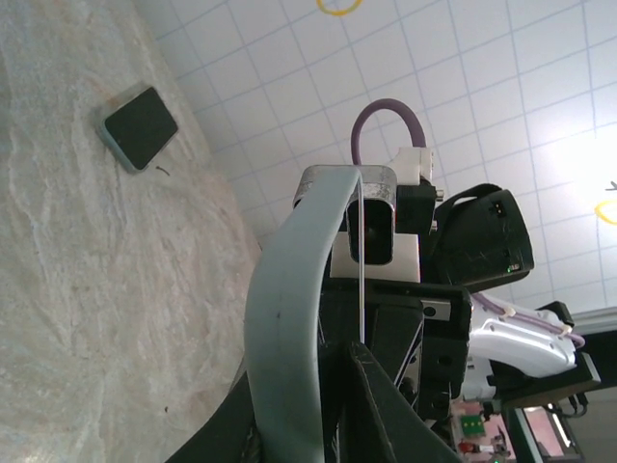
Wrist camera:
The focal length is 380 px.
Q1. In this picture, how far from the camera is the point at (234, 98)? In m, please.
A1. ~0.692 m

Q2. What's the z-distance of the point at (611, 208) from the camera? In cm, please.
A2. ~68.3 cm

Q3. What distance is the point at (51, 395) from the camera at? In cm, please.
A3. ~30.9 cm

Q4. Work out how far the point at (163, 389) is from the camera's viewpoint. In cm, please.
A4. ~42.1 cm

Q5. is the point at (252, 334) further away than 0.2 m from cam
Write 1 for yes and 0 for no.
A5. 0

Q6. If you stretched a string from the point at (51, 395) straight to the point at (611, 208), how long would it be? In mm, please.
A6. ~873 mm

